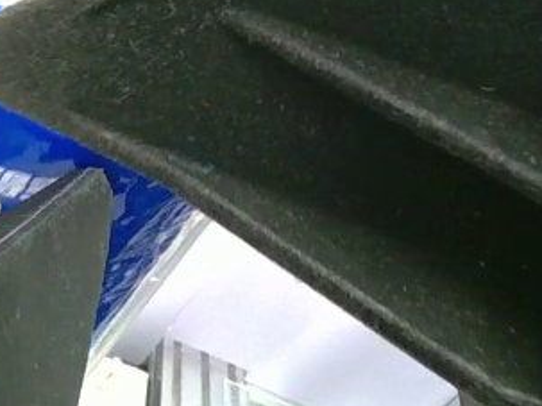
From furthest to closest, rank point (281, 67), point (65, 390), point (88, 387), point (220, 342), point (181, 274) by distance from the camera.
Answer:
point (220, 342) > point (181, 274) > point (88, 387) > point (65, 390) > point (281, 67)

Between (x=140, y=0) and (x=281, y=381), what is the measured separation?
2.164ft

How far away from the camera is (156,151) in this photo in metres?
0.084

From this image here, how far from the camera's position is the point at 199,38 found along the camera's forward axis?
7.5cm

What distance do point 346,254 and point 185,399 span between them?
573 millimetres

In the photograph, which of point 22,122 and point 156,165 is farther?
point 22,122

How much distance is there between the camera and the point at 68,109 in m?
0.084

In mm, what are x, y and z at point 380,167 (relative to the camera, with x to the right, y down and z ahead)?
(12, -4, 78)

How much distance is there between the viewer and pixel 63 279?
4.77 inches

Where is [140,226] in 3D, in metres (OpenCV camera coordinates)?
(-0.030, 0.005, 0.164)

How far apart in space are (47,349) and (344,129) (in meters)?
0.065

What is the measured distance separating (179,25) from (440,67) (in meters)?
0.028

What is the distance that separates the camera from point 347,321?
2.194ft

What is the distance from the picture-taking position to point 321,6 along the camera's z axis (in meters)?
0.071

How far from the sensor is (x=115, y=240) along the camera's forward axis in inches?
6.41

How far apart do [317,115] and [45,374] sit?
0.216 ft

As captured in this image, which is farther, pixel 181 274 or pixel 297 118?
pixel 181 274

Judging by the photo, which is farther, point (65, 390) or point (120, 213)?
point (120, 213)

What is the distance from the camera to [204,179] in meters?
0.083

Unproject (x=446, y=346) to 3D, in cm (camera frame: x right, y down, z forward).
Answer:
(1.9, 1.5, 7.8)

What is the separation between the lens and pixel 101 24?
0.077 metres

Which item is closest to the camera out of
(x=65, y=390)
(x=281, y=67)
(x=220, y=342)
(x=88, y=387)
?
(x=281, y=67)

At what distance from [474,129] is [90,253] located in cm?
9.0
